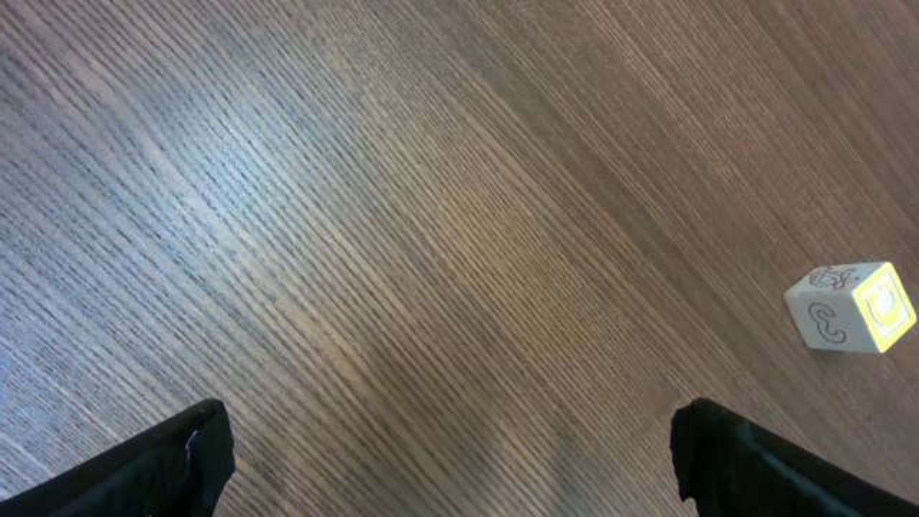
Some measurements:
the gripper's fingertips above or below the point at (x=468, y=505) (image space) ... Above.
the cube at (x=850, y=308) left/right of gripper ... Right.
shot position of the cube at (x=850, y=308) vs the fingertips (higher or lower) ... Higher.
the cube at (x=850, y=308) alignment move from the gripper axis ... Right by 16.5 cm / down by 3.2 cm.
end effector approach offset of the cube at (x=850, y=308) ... 9.6 cm.
